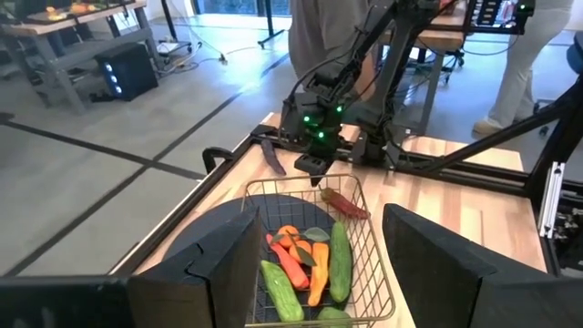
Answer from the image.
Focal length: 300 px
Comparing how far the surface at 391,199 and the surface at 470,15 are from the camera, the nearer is the surface at 391,199.
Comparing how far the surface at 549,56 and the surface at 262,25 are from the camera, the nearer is the surface at 549,56.
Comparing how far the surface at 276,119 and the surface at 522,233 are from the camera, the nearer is the surface at 522,233.
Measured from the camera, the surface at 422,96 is 9.5 feet away.
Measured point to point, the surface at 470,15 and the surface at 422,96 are 3.5 feet apart.
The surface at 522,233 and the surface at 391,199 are 0.9 feet apart.
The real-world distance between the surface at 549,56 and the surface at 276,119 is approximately 13.3 feet.
